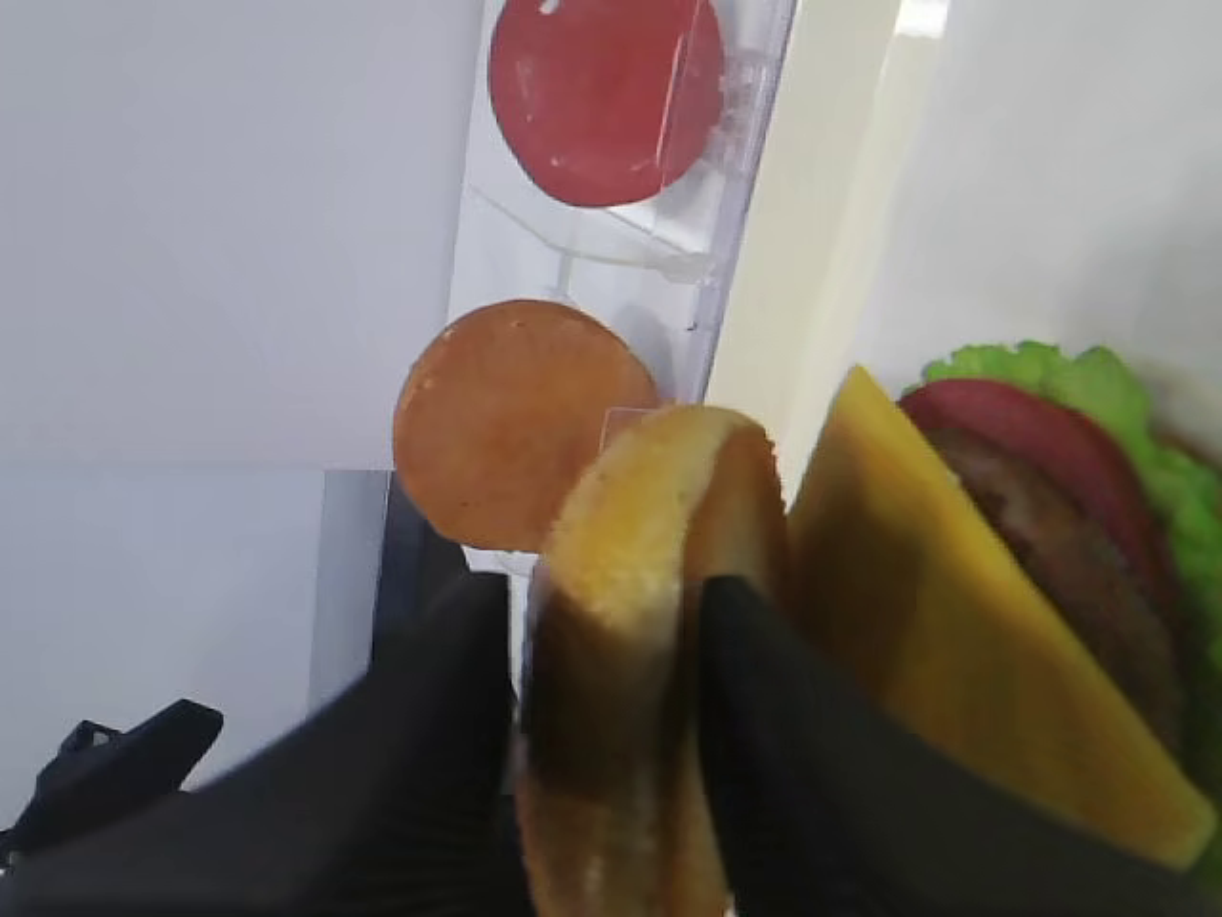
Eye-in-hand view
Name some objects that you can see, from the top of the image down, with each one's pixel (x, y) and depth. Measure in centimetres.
- red tomato slice: [598, 102]; 29.9 cm
- brown round slice: [505, 413]; 32.2 cm
- red tomato slice: [1066, 446]; 14.2 cm
- green lettuce: [1184, 493]; 13.2 cm
- brown round slice: [1072, 558]; 13.0 cm
- yellow cheese slice: [900, 579]; 15.2 cm

